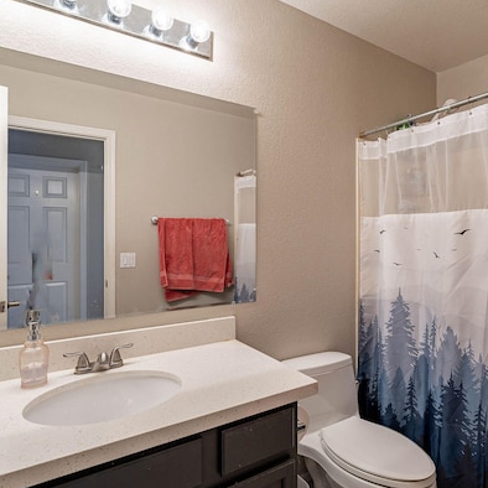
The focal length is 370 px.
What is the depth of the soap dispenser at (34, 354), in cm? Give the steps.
Endpoints: (34, 310), (34, 388)
True size ≈ 23.6 cm
Size in pixels = 388 − 310 = 78 px
Depth = focal length × true size / size in pixels = 370 × 23.6 / 78 = 111.9 cm
